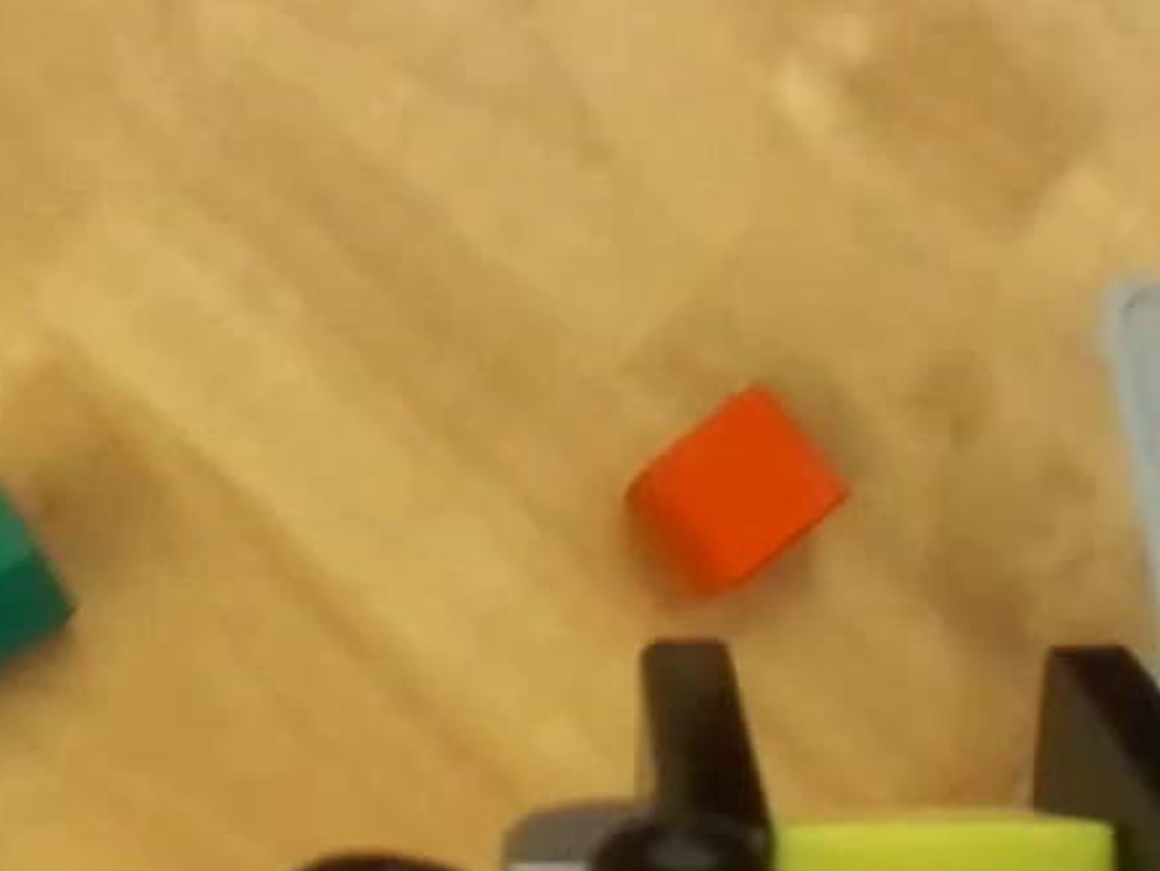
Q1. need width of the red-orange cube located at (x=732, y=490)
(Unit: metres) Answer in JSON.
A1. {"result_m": 0.040}

